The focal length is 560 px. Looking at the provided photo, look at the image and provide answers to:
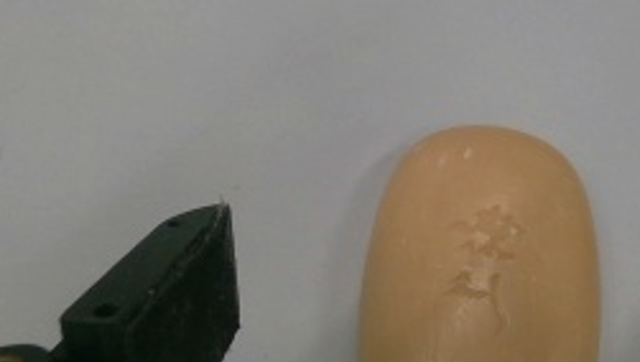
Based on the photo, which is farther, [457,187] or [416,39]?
[416,39]

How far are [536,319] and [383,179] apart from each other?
65 mm

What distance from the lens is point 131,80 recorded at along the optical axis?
20.0cm

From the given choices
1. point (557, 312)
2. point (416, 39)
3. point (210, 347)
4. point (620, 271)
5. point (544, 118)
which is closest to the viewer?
point (210, 347)

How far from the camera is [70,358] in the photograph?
0.223 ft

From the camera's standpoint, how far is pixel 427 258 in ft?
0.421

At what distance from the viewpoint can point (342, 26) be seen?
0.654ft

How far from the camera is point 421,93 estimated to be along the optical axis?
0.181 meters

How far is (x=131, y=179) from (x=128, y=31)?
0.063m

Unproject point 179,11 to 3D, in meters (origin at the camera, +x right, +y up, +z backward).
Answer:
(-0.051, 0.062, -0.213)

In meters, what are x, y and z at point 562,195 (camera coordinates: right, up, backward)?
(0.060, -0.003, -0.132)

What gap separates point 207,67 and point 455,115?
0.284 feet

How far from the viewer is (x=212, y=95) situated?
0.192 metres

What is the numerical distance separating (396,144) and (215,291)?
9.7 cm

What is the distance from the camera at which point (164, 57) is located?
20.3 centimetres

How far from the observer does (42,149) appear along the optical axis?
0.623 ft

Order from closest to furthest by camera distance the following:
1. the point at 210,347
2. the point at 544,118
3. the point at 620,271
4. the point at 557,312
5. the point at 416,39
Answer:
the point at 210,347 → the point at 557,312 → the point at 620,271 → the point at 544,118 → the point at 416,39

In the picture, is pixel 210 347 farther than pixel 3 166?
No

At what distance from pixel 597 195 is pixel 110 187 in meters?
0.148

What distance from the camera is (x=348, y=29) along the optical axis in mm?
198

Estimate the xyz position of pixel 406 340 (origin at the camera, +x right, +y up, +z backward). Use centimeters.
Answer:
(2.0, -3.6, -12.1)

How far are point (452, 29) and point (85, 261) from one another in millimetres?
140

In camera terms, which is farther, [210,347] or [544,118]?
[544,118]
